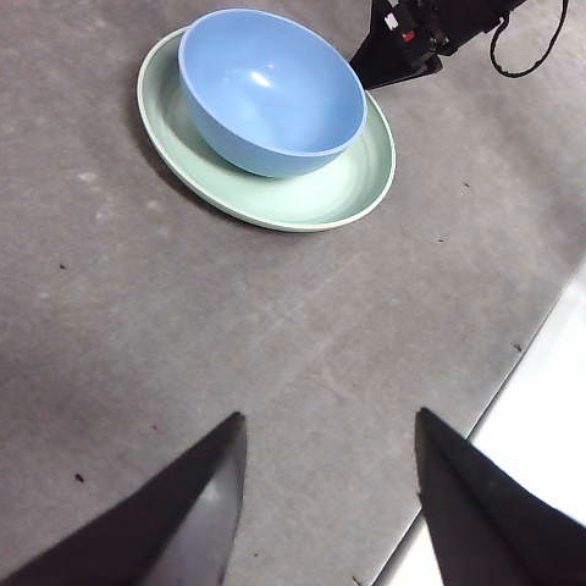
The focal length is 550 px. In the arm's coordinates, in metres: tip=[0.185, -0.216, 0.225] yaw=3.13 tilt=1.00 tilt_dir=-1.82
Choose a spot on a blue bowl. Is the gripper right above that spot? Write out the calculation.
Blue bowl: at (270, 84)
Where the gripper would land: (201, 567)
Offset right in the picture ≈ 0.005 m
Offset up in the picture ≈ 0.348 m
Picture right, in the arm's axes = (cos(yaw), sin(yaw)) = (cos(3.13), sin(3.13)) = (-1.000, 0.012)
Picture up, in the arm's axes = (-sin(yaw), cos(yaw)) = (-0.012, -1.000)
Move = offset right × picture right + offset up × picture up = 0.005 × (-1.000, 0.012) + 0.348 × (-0.012, -1.000) = (-0.009, -0.348) m
Goal = tip + move = (0.185, -0.216) + (-0.009, -0.348) = (0.176, -0.564) m
Length of the move = √((-0.009)² + (-0.348)²) = 0.348 m
Lined up (within 0.02 m)? 0.348 ≥ 0.02, so no
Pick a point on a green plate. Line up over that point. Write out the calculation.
Green plate: at (326, 202)
Where the gripper would land: (201, 567)
Offset right in the picture ≈ 0.061 m
Offset up in the picture ≈ 0.256 m
Picture right, in the arm's axes = (cos(yaw), sin(yaw)) = (cos(3.13), sin(3.13)) = (-1.000, 0.012)
Picture up, in the arm's axes = (-sin(yaw), cos(yaw)) = (-0.012, -1.000)
Move = offset right × picture right + offset up × picture up = 0.061 × (-1.000, 0.012) + 0.256 × (-0.012, -1.000) = (-0.064, -0.255) m
Goal = tip + move = (0.185, -0.216) + (-0.064, -0.255) = (0.121, -0.471) m
Length of the move = √((-0.064)² + (-0.255)²) = 0.263 m
Lined up before the move (within 0.02 m)? 0.263 ≥ 0.02, so no
